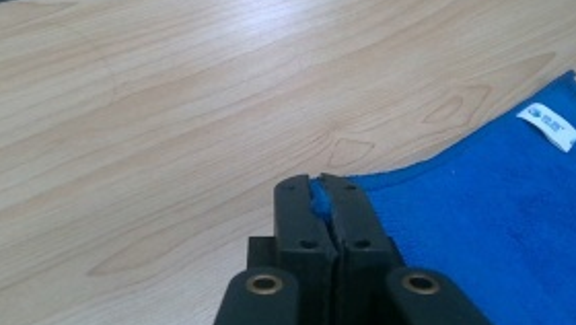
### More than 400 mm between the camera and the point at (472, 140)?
No

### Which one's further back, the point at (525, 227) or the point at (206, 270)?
The point at (525, 227), by depth.

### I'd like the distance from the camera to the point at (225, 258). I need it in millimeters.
Looks like 197 mm.

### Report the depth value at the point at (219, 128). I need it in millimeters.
Close to 236 mm.

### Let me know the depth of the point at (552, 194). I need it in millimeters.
It's roughly 244 mm from the lens.

